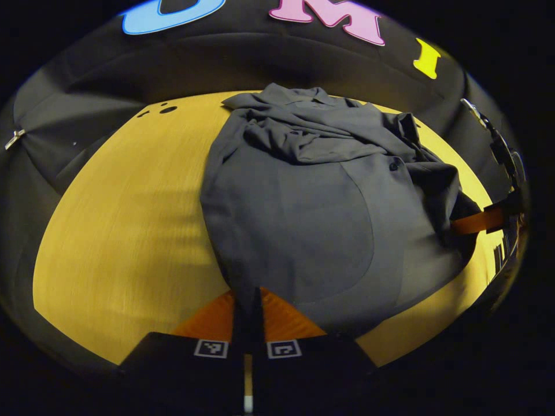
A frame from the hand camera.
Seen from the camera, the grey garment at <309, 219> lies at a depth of 184 mm.
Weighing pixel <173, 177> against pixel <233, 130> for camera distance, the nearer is pixel <173, 177>.
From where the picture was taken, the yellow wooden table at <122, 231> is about 159 mm away.
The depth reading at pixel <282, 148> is 242 mm.
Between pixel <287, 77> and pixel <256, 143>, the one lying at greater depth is pixel <287, 77>.
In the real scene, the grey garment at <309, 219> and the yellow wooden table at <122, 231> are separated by 212 mm, point to point.
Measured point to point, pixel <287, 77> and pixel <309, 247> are 564 mm apart.
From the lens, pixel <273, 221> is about 180 mm away.
